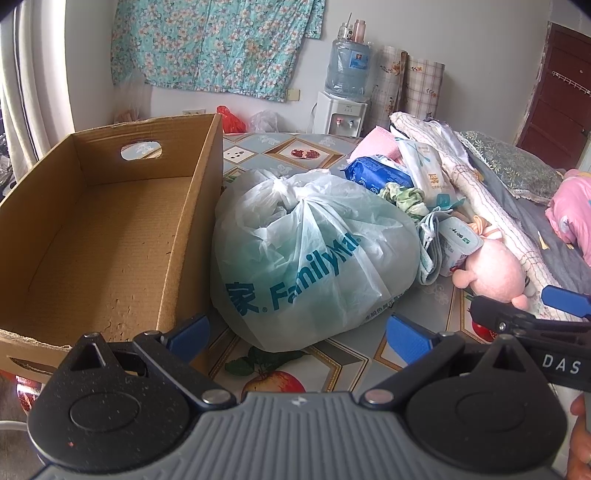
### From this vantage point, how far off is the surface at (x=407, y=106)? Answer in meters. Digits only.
1.659

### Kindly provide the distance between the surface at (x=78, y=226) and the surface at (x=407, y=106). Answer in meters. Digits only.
2.001

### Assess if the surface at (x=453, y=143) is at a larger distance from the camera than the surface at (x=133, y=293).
Yes

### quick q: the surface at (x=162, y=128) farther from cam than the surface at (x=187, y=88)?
No

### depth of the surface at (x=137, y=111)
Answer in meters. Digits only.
1.518

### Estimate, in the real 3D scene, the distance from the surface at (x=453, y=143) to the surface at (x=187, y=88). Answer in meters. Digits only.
1.666

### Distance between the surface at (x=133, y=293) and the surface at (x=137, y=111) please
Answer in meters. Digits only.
1.858

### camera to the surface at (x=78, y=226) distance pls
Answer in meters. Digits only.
0.338

